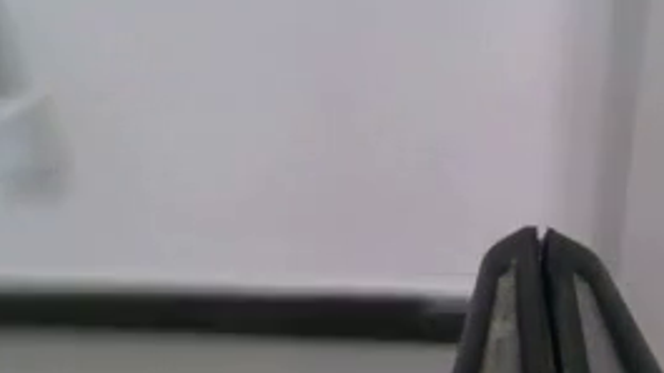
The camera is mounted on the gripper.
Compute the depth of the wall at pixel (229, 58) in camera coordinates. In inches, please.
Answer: 26.1 in
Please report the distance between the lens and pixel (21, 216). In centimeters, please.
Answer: 76.6 cm
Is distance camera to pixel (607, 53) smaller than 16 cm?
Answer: no
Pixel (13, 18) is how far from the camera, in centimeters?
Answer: 68.5 cm
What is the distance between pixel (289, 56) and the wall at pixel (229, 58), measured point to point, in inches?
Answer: 1.8 in
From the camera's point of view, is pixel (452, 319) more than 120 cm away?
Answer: no
